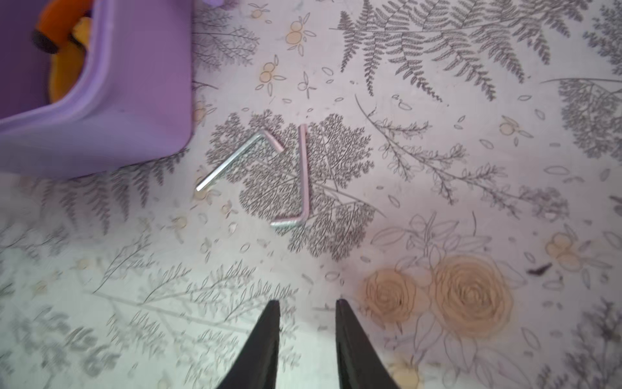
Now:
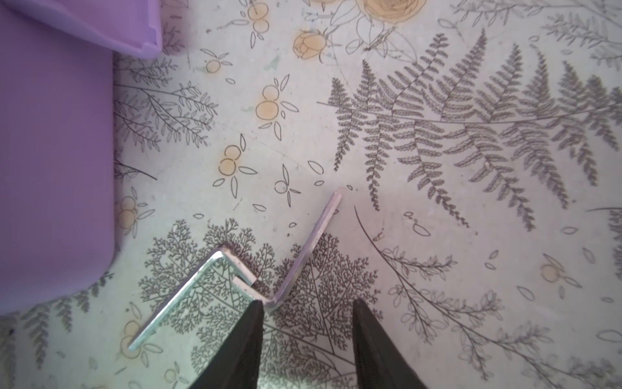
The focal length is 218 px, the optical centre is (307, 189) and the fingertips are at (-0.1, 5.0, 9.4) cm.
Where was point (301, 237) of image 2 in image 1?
[316, 117]
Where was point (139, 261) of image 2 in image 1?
[206, 140]
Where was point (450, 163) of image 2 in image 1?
[429, 59]
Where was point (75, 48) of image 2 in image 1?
out of view
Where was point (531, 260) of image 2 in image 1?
[491, 121]
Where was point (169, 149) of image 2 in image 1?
[227, 69]
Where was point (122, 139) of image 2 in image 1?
[196, 66]
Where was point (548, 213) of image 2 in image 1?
[507, 87]
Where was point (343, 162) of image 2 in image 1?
[347, 66]
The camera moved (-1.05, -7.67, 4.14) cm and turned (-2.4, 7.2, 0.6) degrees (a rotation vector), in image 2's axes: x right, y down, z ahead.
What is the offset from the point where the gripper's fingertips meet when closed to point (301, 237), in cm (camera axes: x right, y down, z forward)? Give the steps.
Same point in image 1: (316, 117)
Lens distortion: small
Without the rotation = (316, 117) rotated by (2.4, -7.2, -0.6) degrees = (288, 107)
Shift in y = 107 - 237 = -130 px
Pixels from centre = 107 - 189 = -82 px
Depth = (focal length · move down - pixels from centre · move ahead) / shift = (218 · (-7.67) - (-82) · 4.14) / (-130) = (-1672.06 - (-339.48)) / (-130) = -1332.58 / (-130) = 10.3 cm
Right of the camera = (x - centre x) · depth / focal length = (301 - 307) · 10.3 / 218 = -0.3 cm
Down from the camera = (y - centre y) · depth / focal length = (237 - 189) · 10.3 / 218 = 2.3 cm
Offset = (right, down, depth) - fingertips = (-0.3, 2.3, 10.3) - (-0.1, 5.0, 9.4) = (-0.2, -2.7, 0.9) cm
Between the fingers? no
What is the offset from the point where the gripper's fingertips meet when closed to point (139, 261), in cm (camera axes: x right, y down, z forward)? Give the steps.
Same point in image 1: (206, 140)
Lens distortion: small
Without the rotation = (206, 140) rotated by (2.4, -7.2, -0.6) degrees = (168, 128)
Shift in y = 128 - 261 = -133 px
Pixels from centre = 128 - 189 = -61 px
Depth = (focal length · move down - pixels from centre · move ahead) / shift = (218 · (-7.67) - (-61) · 4.14) / (-133) = (-1672.06 - (-252.54)) / (-133) = -1419.52 / (-133) = 10.7 cm
Right of the camera ≈ -8.3 cm
Down from the camera ≈ 3.3 cm
Offset = (right, down, depth) - fingertips = (-8.3, 3.3, 10.7) - (-0.1, 5.0, 9.4) = (-8.2, -1.7, 1.3) cm
Between the fingers? no
